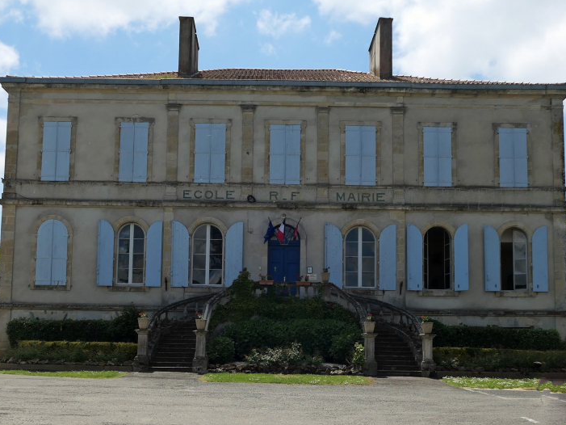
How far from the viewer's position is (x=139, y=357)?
19.2 metres

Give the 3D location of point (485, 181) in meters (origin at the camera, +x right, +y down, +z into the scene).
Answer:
(6.75, -1.03, 24.24)

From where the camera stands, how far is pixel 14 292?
77.4ft

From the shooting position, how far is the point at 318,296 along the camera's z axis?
2223 centimetres

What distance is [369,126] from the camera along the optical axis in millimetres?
24453

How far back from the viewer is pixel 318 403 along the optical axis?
13.2m

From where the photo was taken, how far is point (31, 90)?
80.4ft

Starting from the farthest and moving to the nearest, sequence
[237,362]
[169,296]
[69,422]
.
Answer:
[169,296], [237,362], [69,422]

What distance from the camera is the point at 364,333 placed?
1921 cm

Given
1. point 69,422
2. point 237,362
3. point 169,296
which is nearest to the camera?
point 69,422

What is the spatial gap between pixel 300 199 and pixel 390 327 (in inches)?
213

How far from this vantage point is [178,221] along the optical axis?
23818 mm

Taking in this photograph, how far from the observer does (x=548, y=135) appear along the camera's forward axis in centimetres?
2447

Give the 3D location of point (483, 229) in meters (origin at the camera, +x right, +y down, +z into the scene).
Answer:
(6.59, 0.57, 23.96)

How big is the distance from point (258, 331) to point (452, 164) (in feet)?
29.7

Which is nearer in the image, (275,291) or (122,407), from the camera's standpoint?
(122,407)

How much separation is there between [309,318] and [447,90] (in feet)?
30.5

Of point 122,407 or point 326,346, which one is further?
point 326,346

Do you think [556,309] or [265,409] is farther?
[556,309]

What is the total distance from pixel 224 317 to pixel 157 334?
206cm

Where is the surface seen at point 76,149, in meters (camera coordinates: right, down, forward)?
(-6.88, -2.11, 24.27)

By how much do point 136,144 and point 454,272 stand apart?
11349 millimetres

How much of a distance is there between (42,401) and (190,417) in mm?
3026
